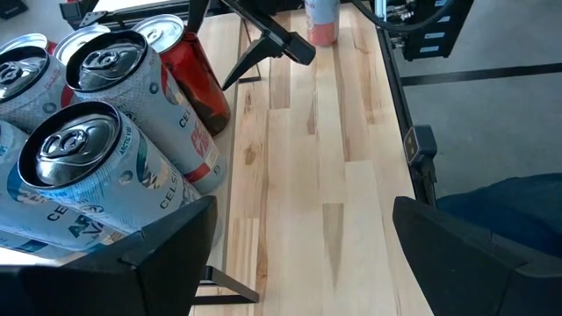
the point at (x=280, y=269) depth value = 385 mm
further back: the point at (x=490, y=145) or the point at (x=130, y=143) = the point at (x=490, y=145)
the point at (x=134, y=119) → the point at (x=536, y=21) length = 2315 mm
